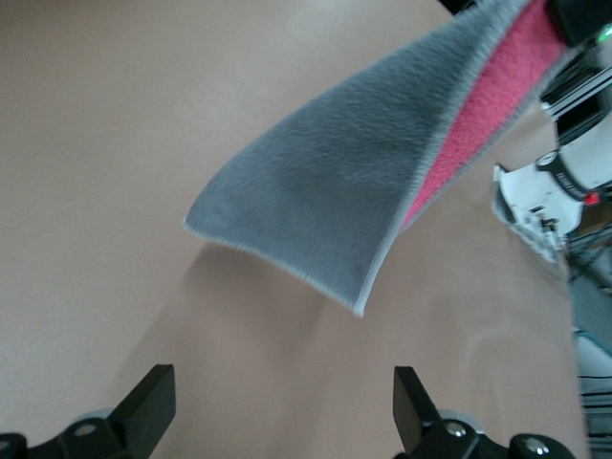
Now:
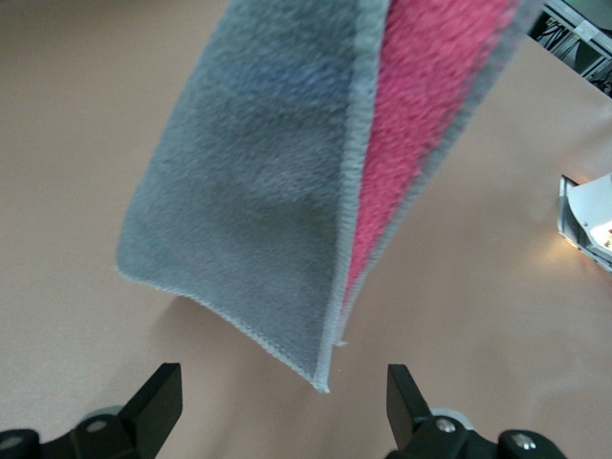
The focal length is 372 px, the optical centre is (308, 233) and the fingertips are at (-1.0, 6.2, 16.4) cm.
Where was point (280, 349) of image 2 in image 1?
[329, 286]
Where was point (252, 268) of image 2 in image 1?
[316, 229]
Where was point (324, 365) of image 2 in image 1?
[364, 297]
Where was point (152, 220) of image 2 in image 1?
[244, 192]
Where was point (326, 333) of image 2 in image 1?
[370, 274]
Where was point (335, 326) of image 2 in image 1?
[377, 269]
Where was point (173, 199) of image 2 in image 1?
[275, 179]
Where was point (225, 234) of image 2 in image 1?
[303, 205]
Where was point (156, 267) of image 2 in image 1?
[229, 226]
